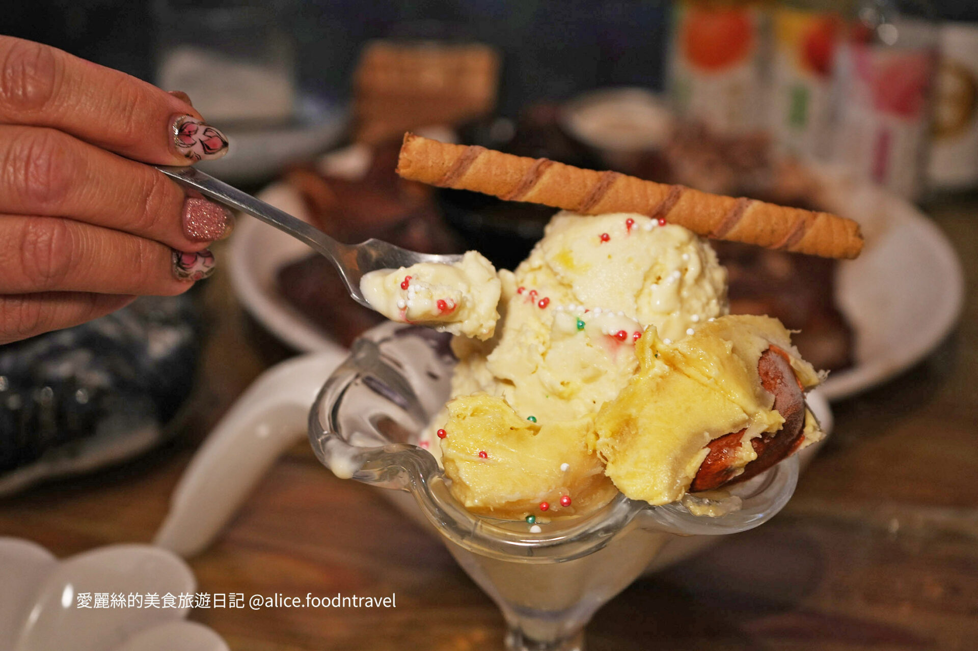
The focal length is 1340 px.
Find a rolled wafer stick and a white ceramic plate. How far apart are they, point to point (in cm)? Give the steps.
Rolled wafer stick: pixel (624, 196), depth ≈ 30.9 cm
White ceramic plate: pixel (869, 284), depth ≈ 53.2 cm
Difference across the image ≈ 12.0 cm
Depth difference = 53.2 - 30.9 = 22.3 cm
Total distance = sqrt(difference across the image^2 + depth difference^2) = sqrt(12.0^2 + 22.3^2) = 25.3 cm
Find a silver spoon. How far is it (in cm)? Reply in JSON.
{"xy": [306, 233], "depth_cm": 30.2}
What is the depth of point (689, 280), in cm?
31.1
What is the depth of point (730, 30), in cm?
62.3
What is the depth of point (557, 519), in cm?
28.9
